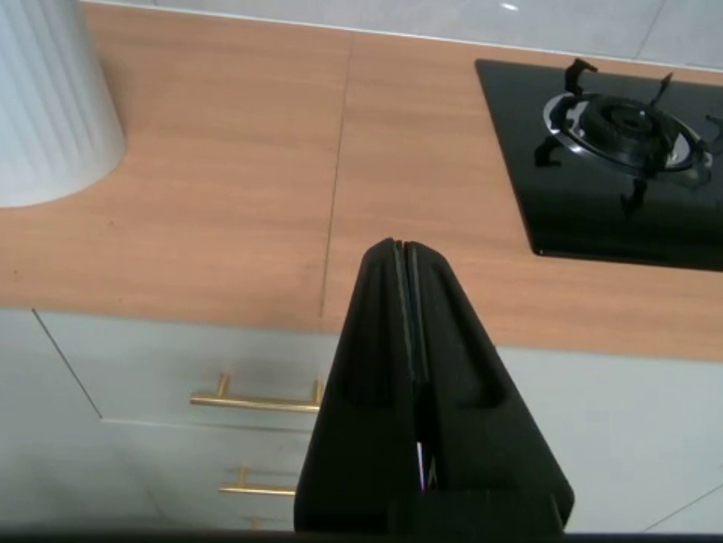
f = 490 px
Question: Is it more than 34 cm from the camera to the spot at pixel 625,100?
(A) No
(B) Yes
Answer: B

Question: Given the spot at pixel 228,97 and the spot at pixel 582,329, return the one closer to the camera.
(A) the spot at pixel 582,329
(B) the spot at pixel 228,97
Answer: A

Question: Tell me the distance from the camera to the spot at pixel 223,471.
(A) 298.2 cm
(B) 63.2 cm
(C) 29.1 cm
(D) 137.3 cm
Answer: B

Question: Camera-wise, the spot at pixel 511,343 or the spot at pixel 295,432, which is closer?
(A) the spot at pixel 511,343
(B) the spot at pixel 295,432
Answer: A

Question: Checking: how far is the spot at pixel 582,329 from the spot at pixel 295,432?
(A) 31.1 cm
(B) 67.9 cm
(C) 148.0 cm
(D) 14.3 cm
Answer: A

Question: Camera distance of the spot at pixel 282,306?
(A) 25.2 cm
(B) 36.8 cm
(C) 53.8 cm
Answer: B

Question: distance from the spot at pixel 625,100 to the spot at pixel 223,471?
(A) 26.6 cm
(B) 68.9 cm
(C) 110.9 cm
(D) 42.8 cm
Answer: B

